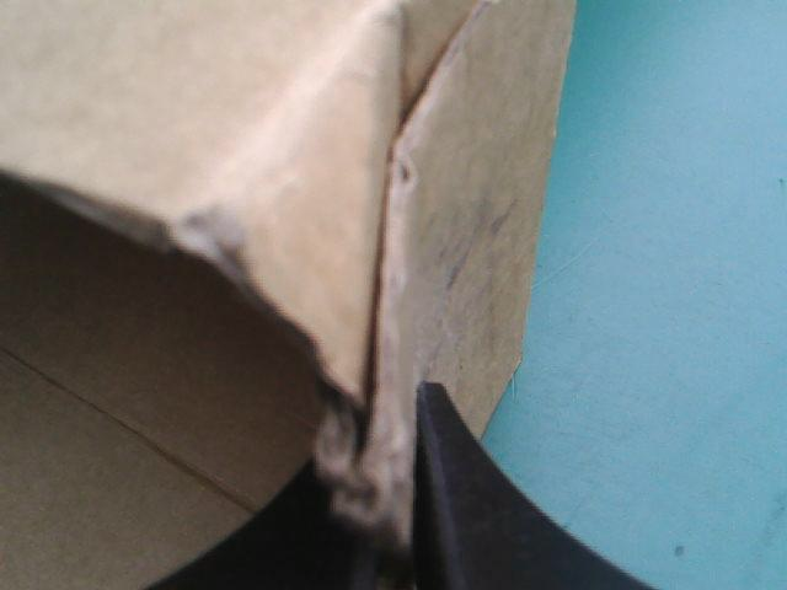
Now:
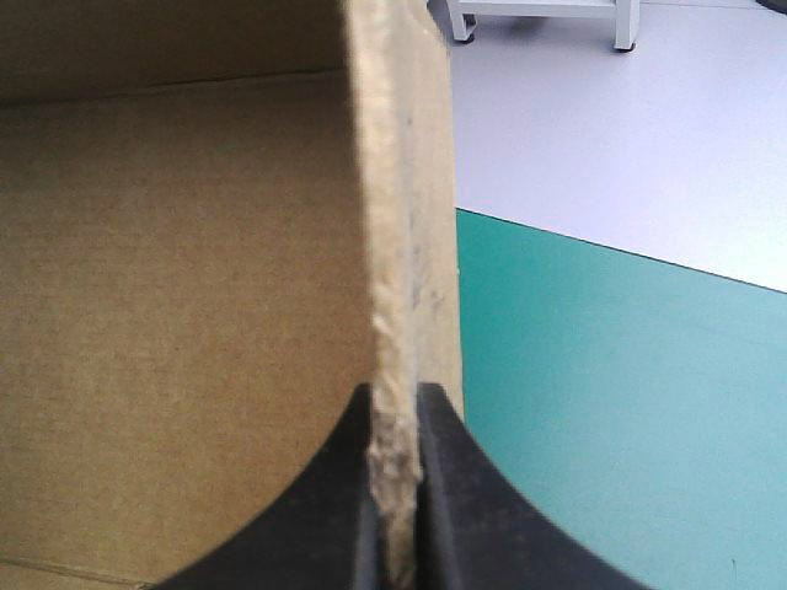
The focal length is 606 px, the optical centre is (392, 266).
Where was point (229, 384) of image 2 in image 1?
out of view
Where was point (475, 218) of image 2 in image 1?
out of view
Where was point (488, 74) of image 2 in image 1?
out of view
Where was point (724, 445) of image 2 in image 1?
[764, 64]
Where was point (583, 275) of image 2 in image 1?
out of view
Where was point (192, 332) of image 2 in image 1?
out of view
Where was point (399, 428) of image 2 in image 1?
moved
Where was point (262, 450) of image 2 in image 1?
out of view
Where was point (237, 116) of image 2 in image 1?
out of view
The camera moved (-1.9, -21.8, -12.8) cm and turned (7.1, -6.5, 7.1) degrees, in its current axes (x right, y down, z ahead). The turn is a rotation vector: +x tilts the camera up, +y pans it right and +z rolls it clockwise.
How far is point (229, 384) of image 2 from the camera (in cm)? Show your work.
In image 1: out of view, so can't triangulate
Depth by eye ≈ 22.6 cm
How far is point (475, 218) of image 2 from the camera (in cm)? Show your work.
In image 1: out of view, so can't triangulate
Depth by eye ≈ 62.7 cm
